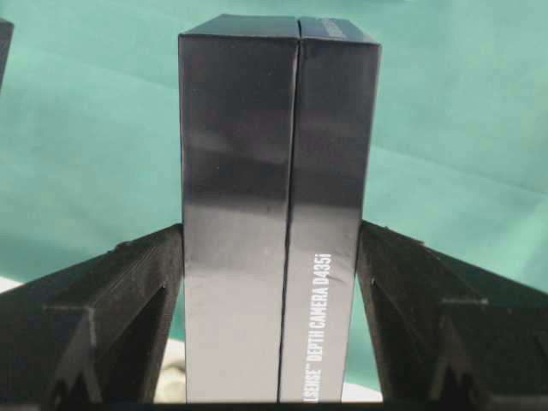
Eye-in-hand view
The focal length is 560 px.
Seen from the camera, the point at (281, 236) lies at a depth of 15cm.
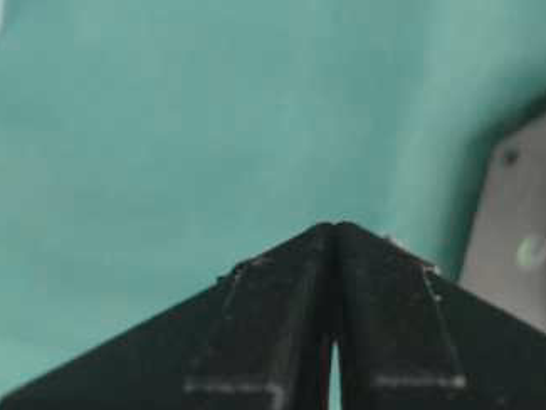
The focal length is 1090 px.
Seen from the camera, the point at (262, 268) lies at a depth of 13cm.
